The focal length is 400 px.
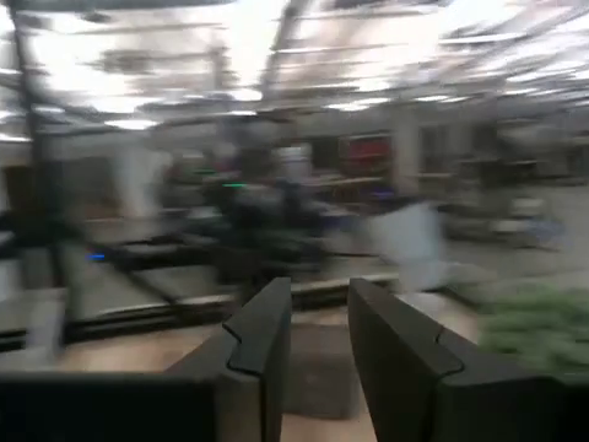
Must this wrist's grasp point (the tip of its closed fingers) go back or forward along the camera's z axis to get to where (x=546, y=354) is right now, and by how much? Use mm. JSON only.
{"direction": "forward", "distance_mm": 260}

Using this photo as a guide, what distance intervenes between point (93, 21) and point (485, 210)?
4.228 m

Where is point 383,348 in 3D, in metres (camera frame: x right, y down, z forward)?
(0.018, 0.025, 0.079)

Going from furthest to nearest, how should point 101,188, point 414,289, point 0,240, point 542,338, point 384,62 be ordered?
point 384,62 → point 101,188 → point 0,240 → point 414,289 → point 542,338

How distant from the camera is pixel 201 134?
3860 mm

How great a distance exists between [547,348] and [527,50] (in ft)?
15.211

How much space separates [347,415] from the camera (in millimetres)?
421

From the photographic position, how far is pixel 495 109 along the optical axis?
418.4 centimetres

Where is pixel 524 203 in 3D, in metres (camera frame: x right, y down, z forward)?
(2.369, -0.182, 4.159)

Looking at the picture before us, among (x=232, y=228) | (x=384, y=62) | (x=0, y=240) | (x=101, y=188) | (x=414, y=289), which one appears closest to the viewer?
(x=232, y=228)

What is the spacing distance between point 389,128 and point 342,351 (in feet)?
13.042

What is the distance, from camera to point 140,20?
3.642 m

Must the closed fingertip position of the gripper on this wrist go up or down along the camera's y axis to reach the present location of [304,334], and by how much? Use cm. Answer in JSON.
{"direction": "down", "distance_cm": 13.8}

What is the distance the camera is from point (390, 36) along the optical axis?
3.941 metres

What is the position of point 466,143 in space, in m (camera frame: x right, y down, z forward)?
(1.799, -0.813, 4.217)

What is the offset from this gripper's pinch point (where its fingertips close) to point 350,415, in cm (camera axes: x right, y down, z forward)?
(5.2, 18.8, 31.4)

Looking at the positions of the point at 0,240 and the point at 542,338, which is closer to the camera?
the point at 542,338

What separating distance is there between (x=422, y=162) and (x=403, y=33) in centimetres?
128.6

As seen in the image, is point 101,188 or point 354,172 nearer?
point 101,188

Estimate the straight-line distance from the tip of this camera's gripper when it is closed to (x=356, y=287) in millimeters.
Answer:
14

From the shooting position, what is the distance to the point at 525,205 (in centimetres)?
413.4

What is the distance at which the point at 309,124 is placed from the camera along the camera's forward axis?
417.6cm

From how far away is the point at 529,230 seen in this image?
385.9 centimetres

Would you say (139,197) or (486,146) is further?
(486,146)

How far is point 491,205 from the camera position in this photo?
417.7 cm

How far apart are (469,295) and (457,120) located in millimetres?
3935

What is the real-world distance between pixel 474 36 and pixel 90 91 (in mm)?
3763
